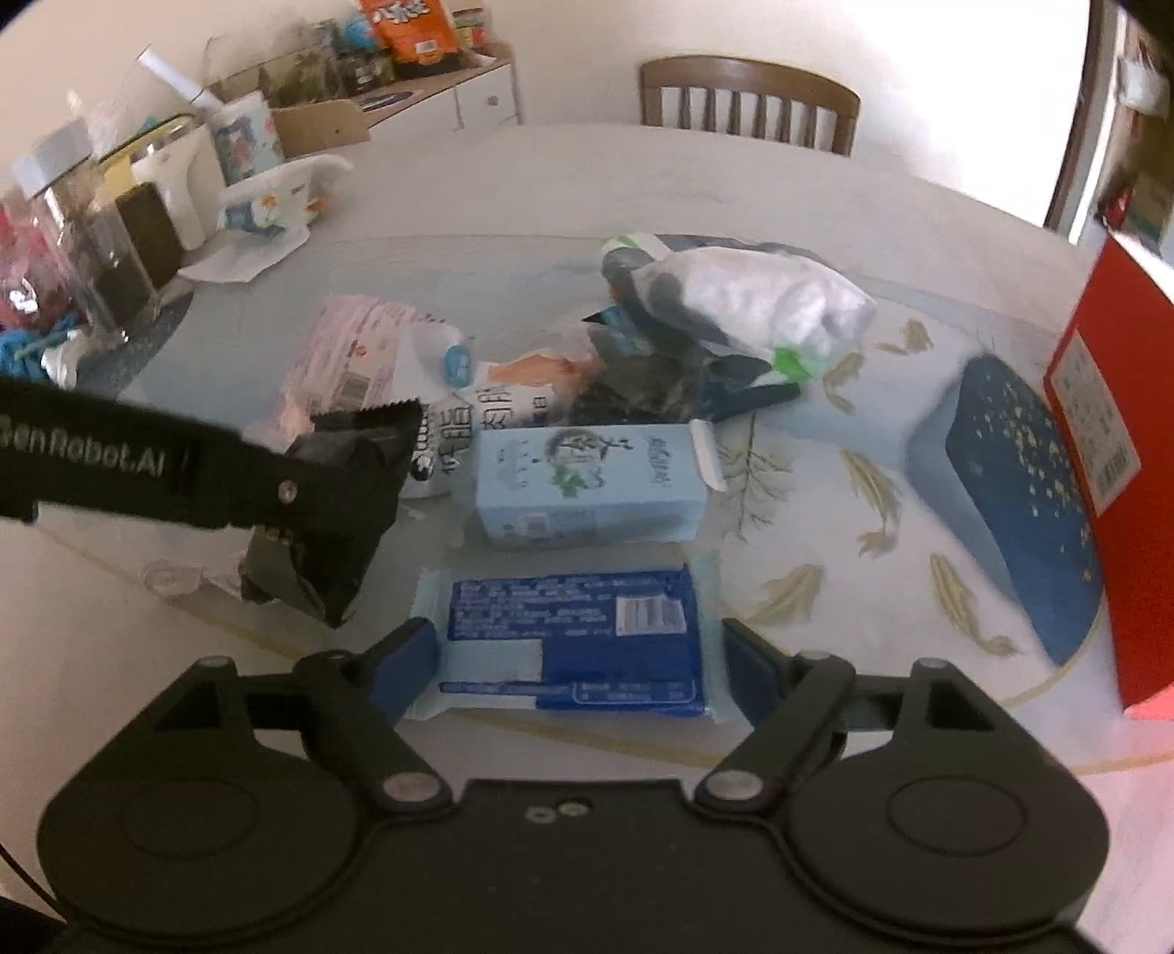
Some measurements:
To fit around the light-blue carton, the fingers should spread 1.5 inches.
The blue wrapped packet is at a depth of 5.1 inches.
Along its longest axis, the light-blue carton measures 3.0 inches.
